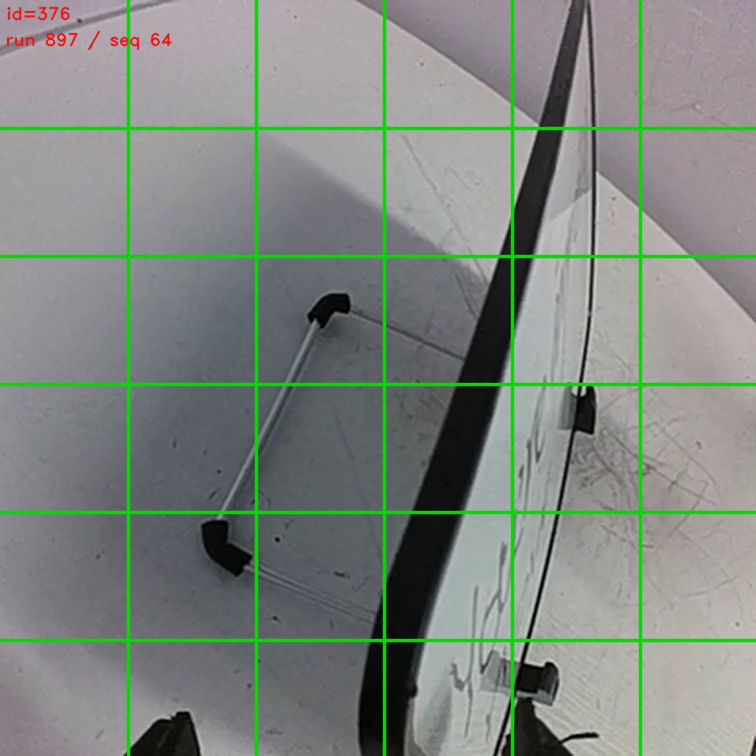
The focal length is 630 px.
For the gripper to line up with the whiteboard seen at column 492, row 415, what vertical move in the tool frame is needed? up 5.3 cm
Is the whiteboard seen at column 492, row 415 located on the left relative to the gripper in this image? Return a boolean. false
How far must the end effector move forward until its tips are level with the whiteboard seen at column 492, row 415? approx. 1.3 cm
